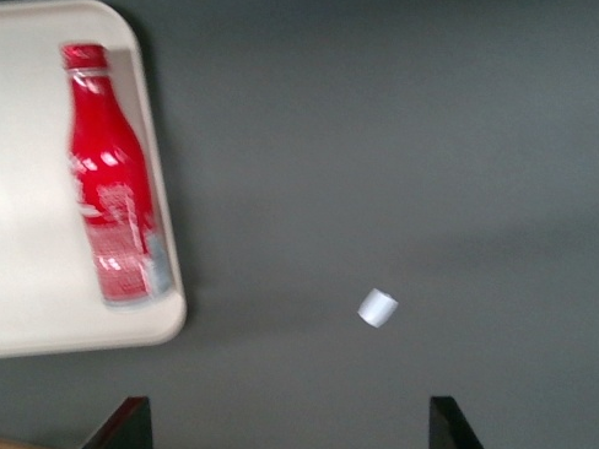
Prompt: Which is closer: the small white scrap at x=376, y=308, the bottle at x=113, y=194?
Response: the bottle

Prompt: From where this photo was taken, how far away is the surface at x=548, y=0?
Response: 35.0 centimeters

Prompt: How far are the small white scrap at x=376, y=308 and the bottle at x=113, y=194 from each other?
Response: 23.0 centimeters

